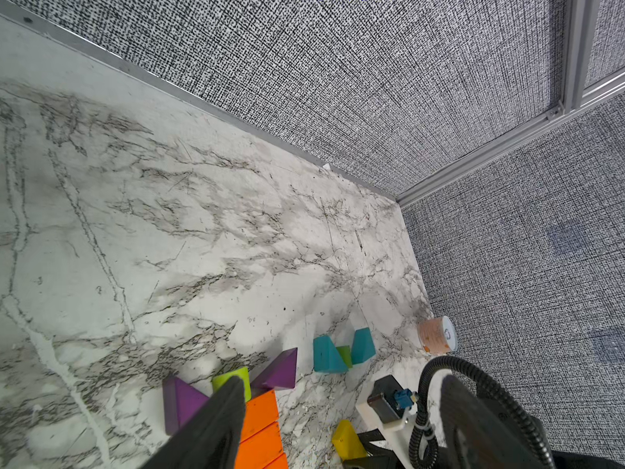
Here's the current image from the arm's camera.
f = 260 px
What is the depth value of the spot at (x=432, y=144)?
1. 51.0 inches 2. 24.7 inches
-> 2.
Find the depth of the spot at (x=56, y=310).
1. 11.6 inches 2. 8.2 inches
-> 2.
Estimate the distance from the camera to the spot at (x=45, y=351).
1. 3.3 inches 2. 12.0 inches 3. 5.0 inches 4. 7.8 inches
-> 4.
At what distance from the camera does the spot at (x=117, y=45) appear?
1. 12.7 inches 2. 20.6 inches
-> 1.
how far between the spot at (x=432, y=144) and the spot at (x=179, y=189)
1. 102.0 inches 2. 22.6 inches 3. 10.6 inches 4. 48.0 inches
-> 2.
